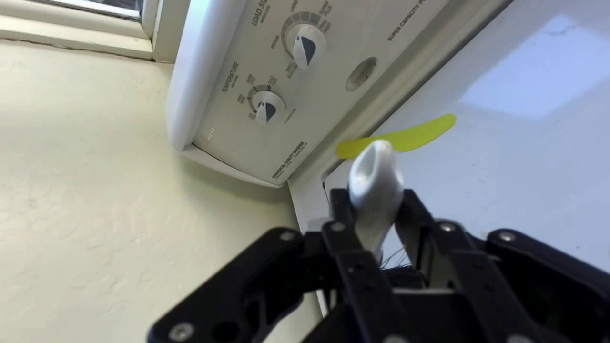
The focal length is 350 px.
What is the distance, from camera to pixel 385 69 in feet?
1.130

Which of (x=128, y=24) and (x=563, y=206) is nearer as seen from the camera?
(x=563, y=206)

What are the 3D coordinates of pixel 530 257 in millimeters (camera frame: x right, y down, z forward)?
(69, 26, 108)

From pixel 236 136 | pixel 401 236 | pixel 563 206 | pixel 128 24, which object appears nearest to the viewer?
pixel 401 236

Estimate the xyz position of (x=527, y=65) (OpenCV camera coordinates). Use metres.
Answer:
(0.160, -0.079, 0.254)

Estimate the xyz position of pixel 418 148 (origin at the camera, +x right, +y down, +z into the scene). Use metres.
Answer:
(0.107, -0.024, 0.338)

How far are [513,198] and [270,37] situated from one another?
25.3cm

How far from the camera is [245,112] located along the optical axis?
0.423m

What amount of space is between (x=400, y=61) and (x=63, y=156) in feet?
1.514

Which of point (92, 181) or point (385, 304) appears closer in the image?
point (385, 304)

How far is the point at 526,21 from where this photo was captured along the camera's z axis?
10.08 inches

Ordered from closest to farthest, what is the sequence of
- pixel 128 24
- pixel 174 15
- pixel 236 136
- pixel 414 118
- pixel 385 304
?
pixel 385 304
pixel 414 118
pixel 236 136
pixel 174 15
pixel 128 24

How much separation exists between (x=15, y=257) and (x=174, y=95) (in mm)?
265

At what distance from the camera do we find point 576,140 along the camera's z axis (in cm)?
22.7

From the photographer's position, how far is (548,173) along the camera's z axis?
0.240 meters

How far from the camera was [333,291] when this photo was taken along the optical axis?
0.350 ft

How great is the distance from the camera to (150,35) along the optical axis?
61.8 centimetres

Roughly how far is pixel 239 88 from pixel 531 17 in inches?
11.05

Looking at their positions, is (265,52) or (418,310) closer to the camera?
(418,310)

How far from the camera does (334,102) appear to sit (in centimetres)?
38.4

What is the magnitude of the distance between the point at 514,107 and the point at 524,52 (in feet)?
0.133

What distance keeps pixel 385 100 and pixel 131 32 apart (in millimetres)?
482

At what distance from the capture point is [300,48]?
31.1 centimetres
